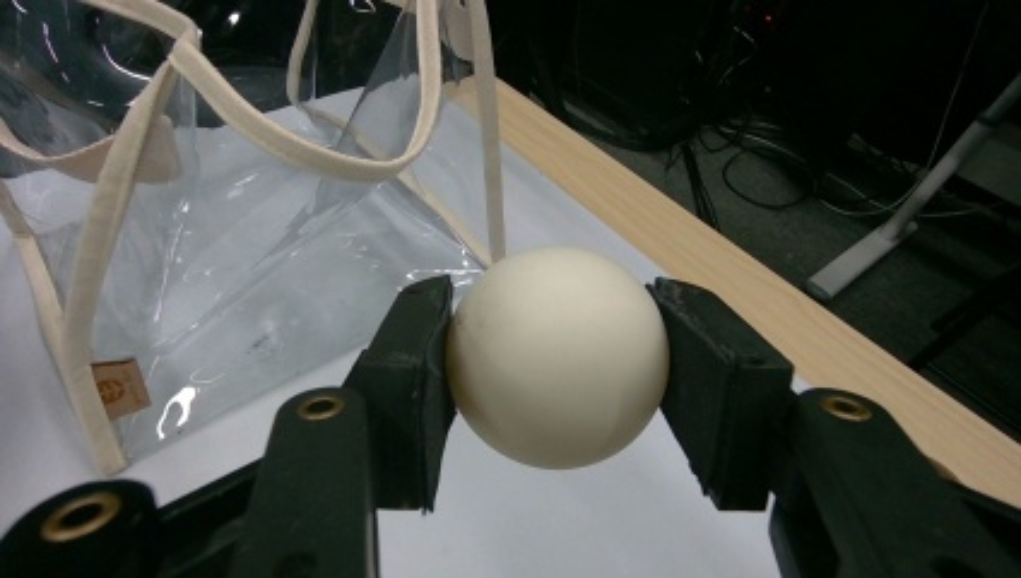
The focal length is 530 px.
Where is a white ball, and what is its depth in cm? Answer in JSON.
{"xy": [557, 355], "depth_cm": 8.2}
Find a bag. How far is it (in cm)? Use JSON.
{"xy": [234, 198], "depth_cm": 39.7}
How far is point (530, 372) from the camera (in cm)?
8.2
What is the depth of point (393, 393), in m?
0.072
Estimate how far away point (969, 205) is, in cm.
137.1
